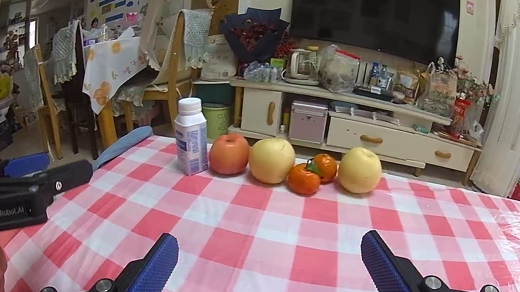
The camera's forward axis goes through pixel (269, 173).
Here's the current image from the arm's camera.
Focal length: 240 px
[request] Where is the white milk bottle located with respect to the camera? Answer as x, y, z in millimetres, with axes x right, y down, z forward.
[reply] (-135, -78, 371)
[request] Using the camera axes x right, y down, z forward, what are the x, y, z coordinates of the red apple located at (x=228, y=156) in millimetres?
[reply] (-75, -24, 404)
